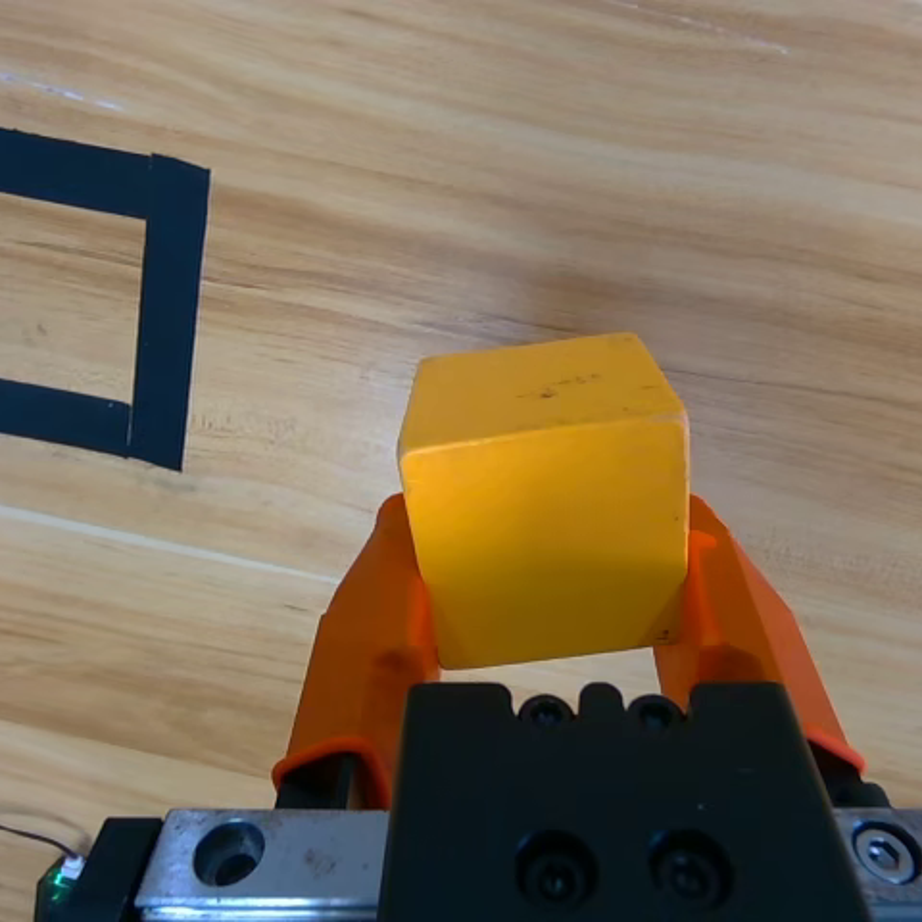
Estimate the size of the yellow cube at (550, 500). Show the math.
Physical span ≈ 5.4 cm
Edge pixels: (530, 346), (570, 653)
Apparent span = √((570 - 530)² + (653 - 346)²) = 310 px
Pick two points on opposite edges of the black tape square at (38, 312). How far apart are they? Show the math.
Physical span ≈ 10.2 cm
Edge pixels: (23, 436), (61, 140)
Apparent span = √((61 - 23)² + (436 - 140)²) = 298 px
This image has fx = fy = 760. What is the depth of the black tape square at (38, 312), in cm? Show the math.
Depth = focal length · physical span / apparent span = 760 · 10.2 / 298 = 26.0 cm
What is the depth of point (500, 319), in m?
0.245
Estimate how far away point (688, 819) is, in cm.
6.8
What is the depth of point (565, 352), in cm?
13.3
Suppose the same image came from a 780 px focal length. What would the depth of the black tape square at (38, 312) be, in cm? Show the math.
Depth = focal length · physical span / apparent span = 780 · 10.2 / 298 = 26.7 cm
